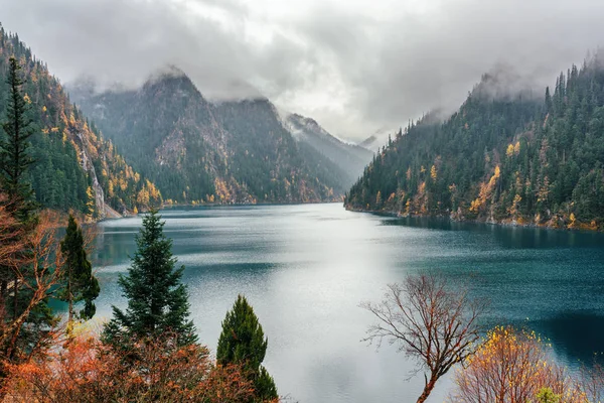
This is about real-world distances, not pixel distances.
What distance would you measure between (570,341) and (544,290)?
22784mm

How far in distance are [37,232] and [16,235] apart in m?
2.58

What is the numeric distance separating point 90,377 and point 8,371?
7.24 m

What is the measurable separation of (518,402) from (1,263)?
105ft

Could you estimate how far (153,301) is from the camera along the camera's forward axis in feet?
99.9

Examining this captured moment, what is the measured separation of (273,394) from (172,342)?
7.83m

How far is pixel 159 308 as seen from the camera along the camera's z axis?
30.5 m

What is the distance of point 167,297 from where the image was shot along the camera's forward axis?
100.0 feet

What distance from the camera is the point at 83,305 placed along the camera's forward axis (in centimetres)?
5753

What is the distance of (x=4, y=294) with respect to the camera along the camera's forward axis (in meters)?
30.9

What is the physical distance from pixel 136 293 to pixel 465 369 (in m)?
23.9

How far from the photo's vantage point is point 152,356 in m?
20.4

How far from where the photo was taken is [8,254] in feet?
92.5

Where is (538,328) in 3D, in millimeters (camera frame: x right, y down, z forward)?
(26738, 14424, 49062)

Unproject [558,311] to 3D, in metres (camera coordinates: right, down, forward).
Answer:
(33.18, 14.27, 56.09)

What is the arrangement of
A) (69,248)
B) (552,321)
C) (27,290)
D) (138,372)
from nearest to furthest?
(138,372) < (27,290) < (69,248) < (552,321)

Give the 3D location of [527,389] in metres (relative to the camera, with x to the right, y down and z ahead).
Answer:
(14.16, 11.76, 27.14)

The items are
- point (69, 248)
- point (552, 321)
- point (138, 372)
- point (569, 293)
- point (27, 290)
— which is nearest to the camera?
point (138, 372)

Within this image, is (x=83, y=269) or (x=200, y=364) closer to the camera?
(x=200, y=364)

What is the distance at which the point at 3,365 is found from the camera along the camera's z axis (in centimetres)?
2380

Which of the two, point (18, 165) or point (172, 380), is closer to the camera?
point (172, 380)

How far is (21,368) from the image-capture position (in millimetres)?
20062

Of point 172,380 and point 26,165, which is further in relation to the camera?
point 26,165
